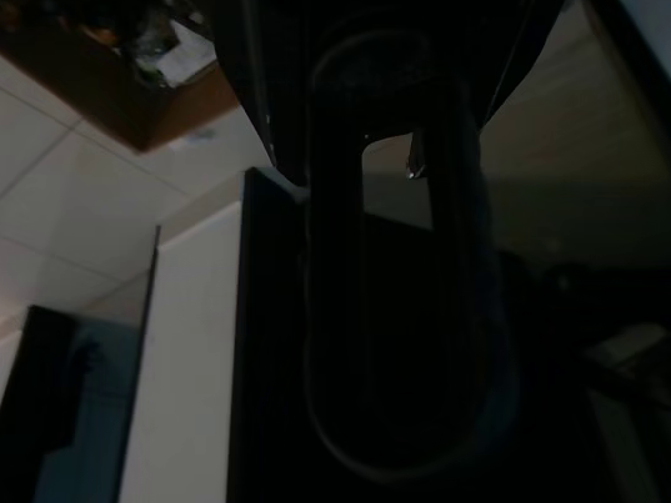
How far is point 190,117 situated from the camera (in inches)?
32.61

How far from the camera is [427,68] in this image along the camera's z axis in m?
0.065

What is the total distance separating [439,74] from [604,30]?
2.770 feet

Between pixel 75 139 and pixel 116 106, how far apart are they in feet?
0.804

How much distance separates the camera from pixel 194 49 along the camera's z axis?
2.528ft

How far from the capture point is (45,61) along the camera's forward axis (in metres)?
0.705

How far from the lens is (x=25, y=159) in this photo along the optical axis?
3.364 feet

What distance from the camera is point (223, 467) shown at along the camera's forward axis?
84.0 centimetres

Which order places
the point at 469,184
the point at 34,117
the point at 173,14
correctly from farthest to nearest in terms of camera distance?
1. the point at 34,117
2. the point at 173,14
3. the point at 469,184

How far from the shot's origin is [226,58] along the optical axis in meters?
0.066

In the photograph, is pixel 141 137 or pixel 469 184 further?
pixel 141 137

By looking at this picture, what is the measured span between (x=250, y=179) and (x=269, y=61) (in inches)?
42.72

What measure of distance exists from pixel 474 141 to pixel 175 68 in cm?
84.6

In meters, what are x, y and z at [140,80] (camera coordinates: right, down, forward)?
(-0.351, -0.308, 0.864)

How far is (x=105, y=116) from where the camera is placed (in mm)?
792

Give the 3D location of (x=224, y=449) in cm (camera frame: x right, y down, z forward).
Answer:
(-19.5, 34.7, 85.5)

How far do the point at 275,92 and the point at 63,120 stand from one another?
1.060m

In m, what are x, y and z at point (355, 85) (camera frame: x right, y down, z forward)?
(0.003, -0.022, 0.066)

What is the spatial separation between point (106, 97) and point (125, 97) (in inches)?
1.64

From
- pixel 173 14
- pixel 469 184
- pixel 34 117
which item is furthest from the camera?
pixel 34 117

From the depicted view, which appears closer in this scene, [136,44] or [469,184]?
[469,184]

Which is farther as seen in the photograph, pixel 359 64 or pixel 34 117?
pixel 34 117

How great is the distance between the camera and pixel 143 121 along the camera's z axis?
0.865m
